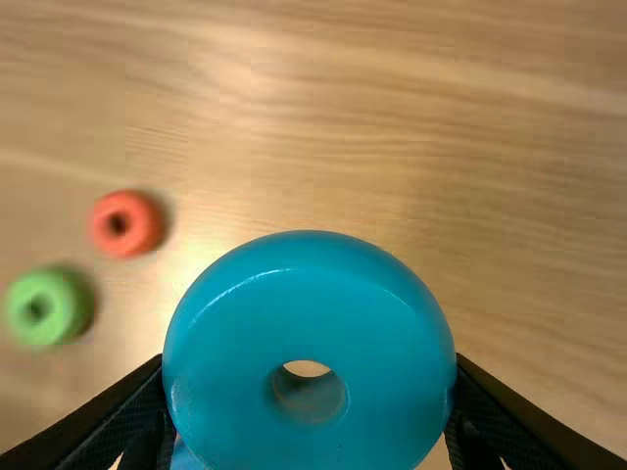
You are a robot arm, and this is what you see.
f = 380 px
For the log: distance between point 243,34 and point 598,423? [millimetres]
325 mm
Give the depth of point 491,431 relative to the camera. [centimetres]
5.7 cm
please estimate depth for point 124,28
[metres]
0.252 m
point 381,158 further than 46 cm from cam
No
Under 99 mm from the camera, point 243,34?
No
